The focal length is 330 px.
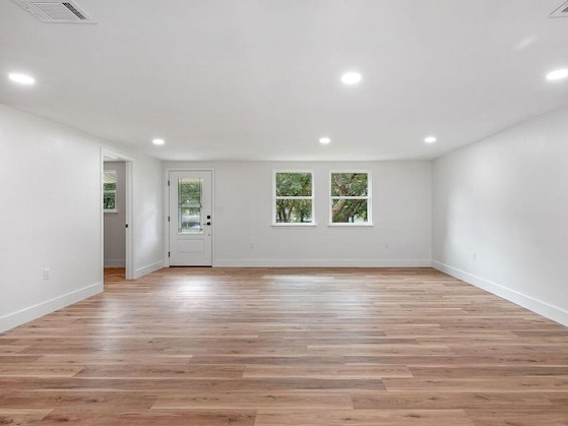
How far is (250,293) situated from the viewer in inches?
195

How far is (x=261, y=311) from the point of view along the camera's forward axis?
4.02m

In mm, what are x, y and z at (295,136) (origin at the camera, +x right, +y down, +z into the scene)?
(178, -1155, 4944)

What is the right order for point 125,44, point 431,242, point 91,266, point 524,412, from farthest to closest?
point 431,242, point 91,266, point 125,44, point 524,412

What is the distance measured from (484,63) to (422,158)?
4685 millimetres

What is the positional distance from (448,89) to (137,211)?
5.51m

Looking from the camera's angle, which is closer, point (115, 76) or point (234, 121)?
point (115, 76)

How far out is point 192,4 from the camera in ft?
5.97

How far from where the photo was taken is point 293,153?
20.7ft

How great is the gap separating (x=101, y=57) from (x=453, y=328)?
400 cm

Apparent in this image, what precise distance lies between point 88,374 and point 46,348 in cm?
85

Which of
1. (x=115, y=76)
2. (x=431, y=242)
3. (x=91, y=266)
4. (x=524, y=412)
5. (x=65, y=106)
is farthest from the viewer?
(x=431, y=242)

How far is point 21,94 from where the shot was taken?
10.6 feet

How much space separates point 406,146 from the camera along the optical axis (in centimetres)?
574

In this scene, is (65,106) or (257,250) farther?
(257,250)

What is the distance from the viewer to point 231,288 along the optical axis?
17.4ft

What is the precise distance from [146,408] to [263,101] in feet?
9.06

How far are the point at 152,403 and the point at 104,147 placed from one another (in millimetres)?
4385

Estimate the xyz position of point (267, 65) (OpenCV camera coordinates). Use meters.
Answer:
(-0.12, -1.14, 2.55)

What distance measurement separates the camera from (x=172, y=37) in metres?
2.15

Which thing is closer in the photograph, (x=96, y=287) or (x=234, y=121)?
(x=234, y=121)

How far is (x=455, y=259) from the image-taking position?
605cm

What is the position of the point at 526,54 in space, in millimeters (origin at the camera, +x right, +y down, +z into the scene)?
(1765, -1151, 2293)
